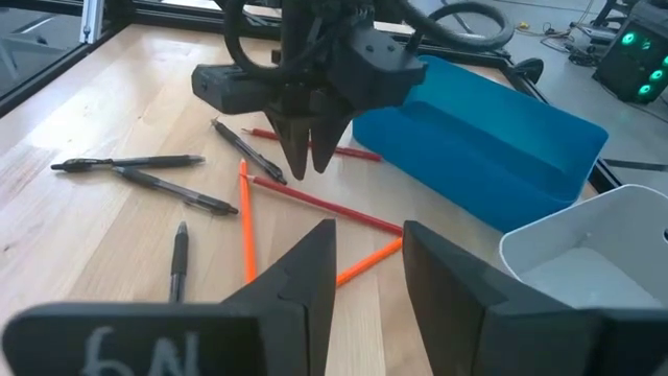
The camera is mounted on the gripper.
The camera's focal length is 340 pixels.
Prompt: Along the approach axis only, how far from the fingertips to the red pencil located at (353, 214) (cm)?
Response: Counting only the direction the gripper points, the red pencil located at (353, 214) is ahead of the jaw tips by 21.1 centimetres.

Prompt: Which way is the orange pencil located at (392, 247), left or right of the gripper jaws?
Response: Aligning the TCP with the orange pencil located at (392, 247) requires a shift to the right.

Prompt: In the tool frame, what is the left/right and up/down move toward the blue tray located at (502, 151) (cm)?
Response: The in-plane displacement from the gripper axis to the blue tray located at (502, 151) amounts to 21.8 centimetres right and 6.0 centimetres down.

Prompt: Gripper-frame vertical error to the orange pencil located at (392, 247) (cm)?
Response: The gripper's vertical error to the orange pencil located at (392, 247), expressed in its own frame, is 10.6 centimetres down.

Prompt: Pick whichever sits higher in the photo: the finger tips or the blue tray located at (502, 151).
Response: The blue tray located at (502, 151) is higher in the photo.

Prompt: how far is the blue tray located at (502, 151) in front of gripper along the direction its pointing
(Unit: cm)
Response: The axial distance from the jaws to the blue tray located at (502, 151) is 34.8 centimetres.

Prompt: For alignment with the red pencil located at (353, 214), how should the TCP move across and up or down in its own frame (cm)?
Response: The sideways and vertical offset from the gripper's axis to the red pencil located at (353, 214) is 0.9 centimetres right and 8.9 centimetres down.

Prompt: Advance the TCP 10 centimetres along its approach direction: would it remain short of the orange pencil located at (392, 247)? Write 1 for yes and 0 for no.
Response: 1

